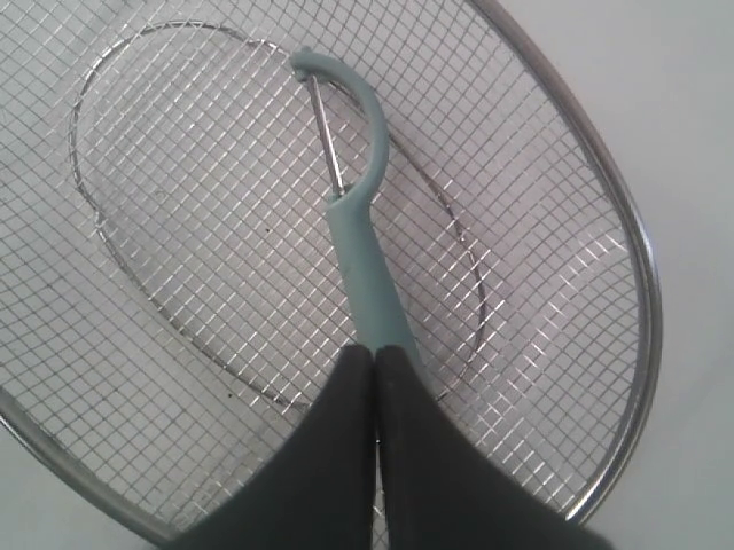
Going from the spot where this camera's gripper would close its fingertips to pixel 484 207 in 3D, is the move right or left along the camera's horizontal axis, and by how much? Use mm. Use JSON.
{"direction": "right", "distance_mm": 50}

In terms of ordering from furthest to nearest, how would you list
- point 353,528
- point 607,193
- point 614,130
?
1. point 614,130
2. point 607,193
3. point 353,528

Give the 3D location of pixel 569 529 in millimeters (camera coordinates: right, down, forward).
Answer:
(21, 29, 60)

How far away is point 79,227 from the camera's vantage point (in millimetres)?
254

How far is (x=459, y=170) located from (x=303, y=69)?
81mm

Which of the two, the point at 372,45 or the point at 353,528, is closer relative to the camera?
the point at 353,528

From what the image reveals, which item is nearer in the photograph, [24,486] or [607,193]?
[607,193]

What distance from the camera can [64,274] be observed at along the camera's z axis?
10.00 inches

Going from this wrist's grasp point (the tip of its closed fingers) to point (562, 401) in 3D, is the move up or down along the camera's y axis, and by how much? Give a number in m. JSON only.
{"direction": "down", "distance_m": 0.031}

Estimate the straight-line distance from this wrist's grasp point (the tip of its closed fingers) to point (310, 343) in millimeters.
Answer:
129

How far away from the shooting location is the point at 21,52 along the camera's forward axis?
0.248 meters

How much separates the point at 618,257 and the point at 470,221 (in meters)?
0.065

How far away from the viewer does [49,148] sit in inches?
10.04

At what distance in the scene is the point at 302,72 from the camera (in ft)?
0.811

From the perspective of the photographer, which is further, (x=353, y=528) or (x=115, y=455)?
(x=115, y=455)

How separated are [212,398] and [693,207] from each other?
22.3 centimetres

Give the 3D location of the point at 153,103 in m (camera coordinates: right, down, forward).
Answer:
(-0.095, -0.066, 0.254)

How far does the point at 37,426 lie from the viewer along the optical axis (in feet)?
0.636

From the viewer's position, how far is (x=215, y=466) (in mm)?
250

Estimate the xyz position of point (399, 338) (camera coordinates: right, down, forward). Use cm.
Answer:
(1.3, 3.4, 22.0)

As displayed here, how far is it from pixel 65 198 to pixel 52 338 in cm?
6.3

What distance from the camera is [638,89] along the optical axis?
0.804 ft

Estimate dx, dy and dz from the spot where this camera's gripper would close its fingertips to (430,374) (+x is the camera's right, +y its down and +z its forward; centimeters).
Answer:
(2.6, 2.0, 12.3)

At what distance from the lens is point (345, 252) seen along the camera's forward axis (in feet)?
0.744

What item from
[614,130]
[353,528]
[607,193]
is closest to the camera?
[353,528]

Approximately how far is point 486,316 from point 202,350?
126 mm

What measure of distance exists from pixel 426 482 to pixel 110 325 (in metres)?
0.219
